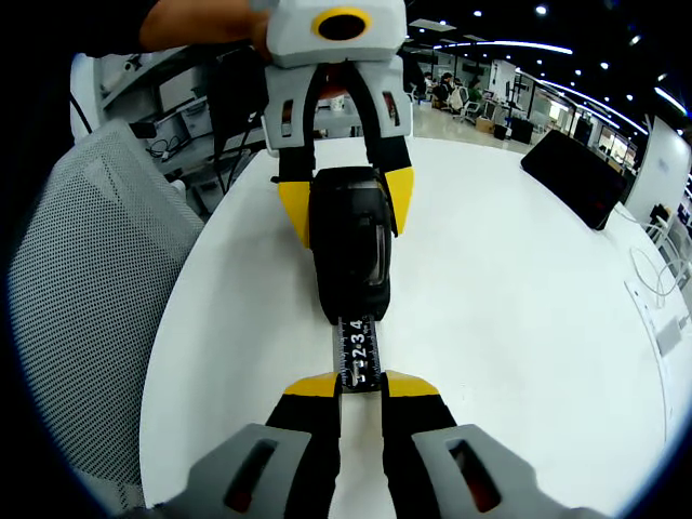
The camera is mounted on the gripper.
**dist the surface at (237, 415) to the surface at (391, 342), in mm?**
That's roughly 113 millimetres.

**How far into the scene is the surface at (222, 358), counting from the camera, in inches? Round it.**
The depth is 5 inches.

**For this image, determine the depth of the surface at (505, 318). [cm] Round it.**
The depth is 15 centimetres.

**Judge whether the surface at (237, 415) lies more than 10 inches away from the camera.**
no

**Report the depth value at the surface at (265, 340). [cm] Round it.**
14 centimetres.

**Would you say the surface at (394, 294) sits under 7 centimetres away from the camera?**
no

